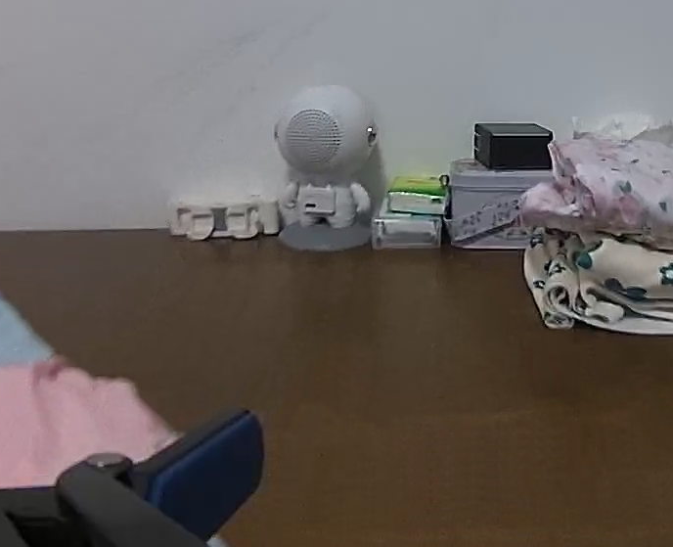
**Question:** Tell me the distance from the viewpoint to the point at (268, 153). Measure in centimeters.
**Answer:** 65.8 cm

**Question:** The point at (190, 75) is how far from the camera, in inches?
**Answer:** 25.4 in

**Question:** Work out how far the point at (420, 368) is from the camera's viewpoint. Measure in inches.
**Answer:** 15.3 in

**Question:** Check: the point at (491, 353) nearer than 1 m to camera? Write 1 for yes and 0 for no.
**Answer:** 1

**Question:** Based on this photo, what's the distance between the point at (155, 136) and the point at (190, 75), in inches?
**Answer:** 2.6 in

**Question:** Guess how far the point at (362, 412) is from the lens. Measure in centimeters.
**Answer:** 34.9 cm

